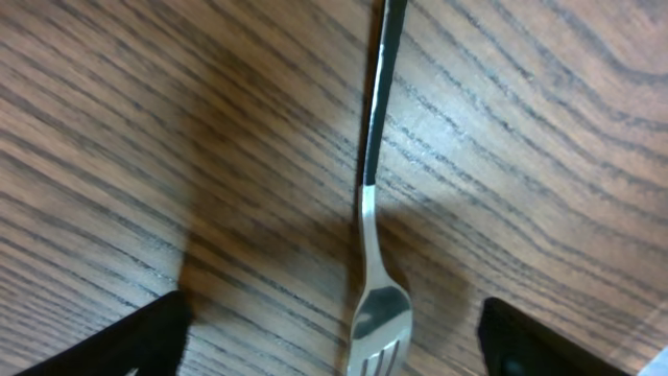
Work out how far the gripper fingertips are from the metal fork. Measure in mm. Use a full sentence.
The separation between the fingertips and the metal fork measures 16 millimetres.
